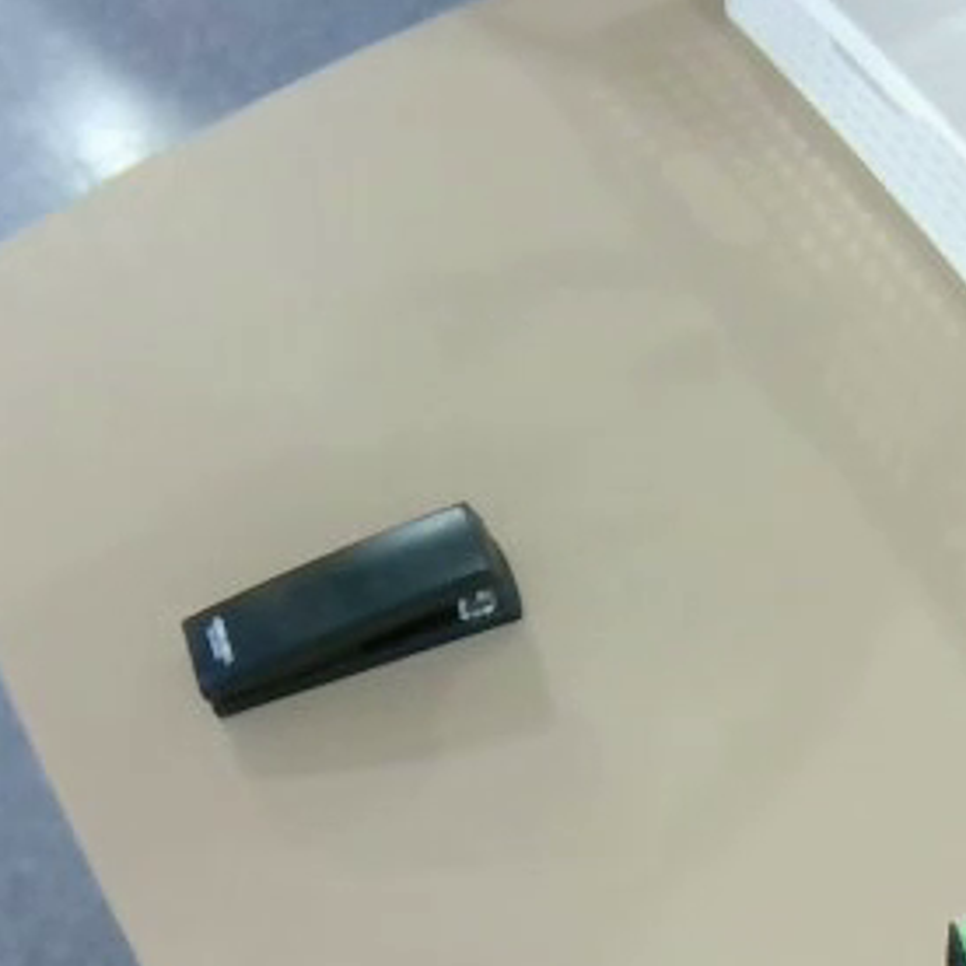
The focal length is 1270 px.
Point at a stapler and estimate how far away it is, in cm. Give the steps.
Location: (355, 607)
Edge pixels: (193, 660), (505, 556)
Size in pixels = √((505 − 193)² + (660 − 556)²) = 329 px
True size ≈ 11.5 cm
Depth = focal length × true size ÷ size in pixels = 1270 × 11.5 ÷ 329 = 44.4 cm
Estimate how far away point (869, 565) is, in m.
0.47
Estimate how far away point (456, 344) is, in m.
0.51
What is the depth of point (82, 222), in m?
0.54
